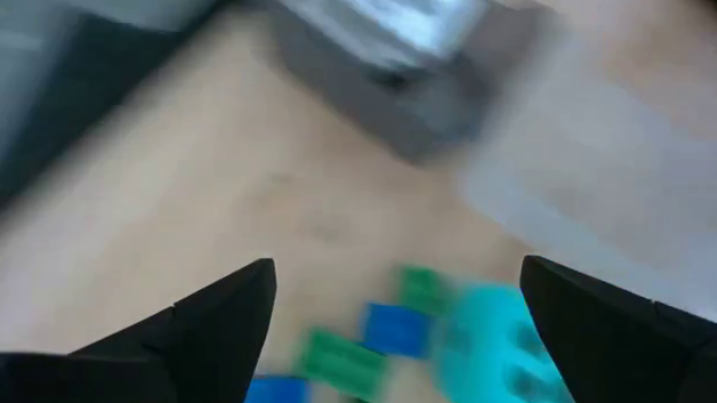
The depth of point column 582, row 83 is 36.0cm.
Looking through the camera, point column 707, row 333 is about 6.0cm away.
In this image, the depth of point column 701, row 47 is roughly 39.6cm.
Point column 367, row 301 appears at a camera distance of 28.4cm.
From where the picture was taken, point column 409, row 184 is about 31.0cm away.
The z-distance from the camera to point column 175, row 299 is 26.3cm.
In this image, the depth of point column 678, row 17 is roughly 40.0cm.
